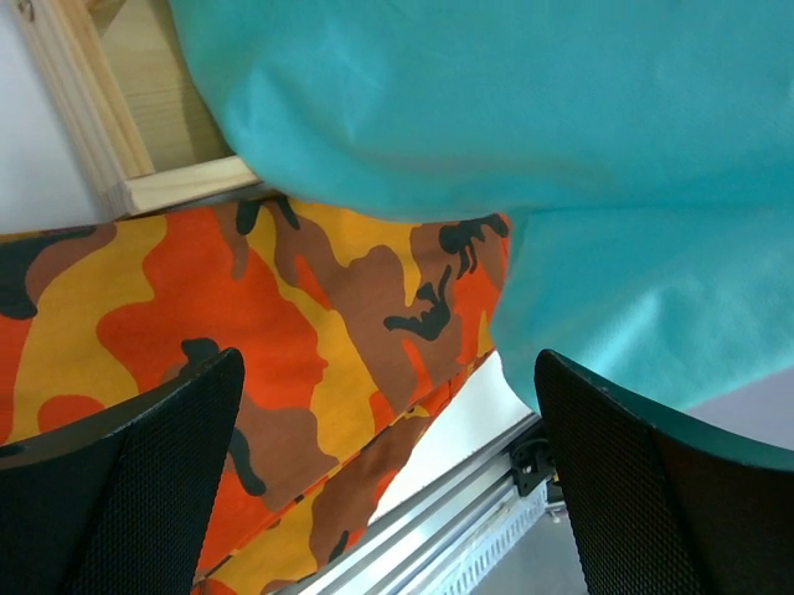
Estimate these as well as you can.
Distance from the claw tips to the trousers at (187,310) is estimated at 17.9 centimeters.
